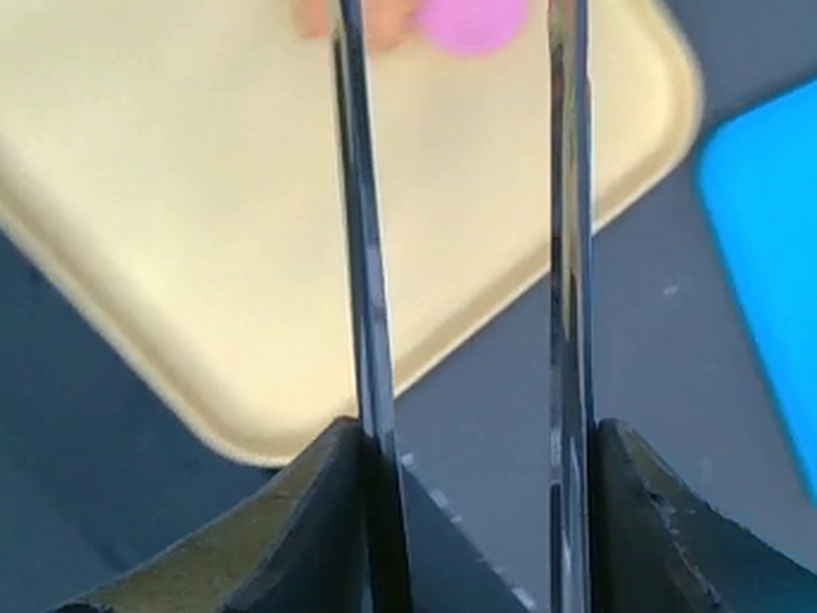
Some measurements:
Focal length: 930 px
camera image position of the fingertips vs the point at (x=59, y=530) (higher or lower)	Higher
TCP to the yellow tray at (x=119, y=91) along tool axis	172 millimeters
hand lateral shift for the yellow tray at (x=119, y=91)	Left 124 millimeters
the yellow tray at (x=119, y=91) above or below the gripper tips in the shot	Above
